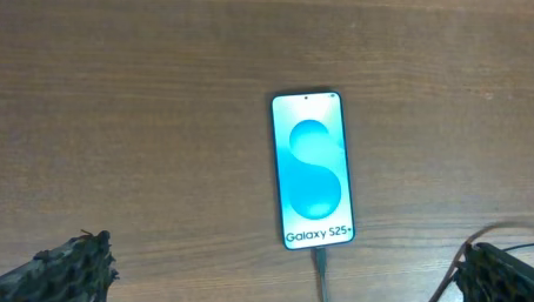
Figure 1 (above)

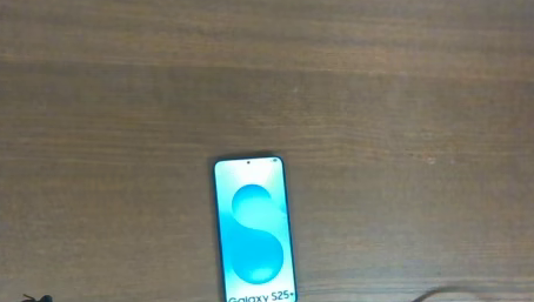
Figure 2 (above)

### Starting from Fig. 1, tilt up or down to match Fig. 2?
up

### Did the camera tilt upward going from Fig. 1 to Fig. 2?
yes

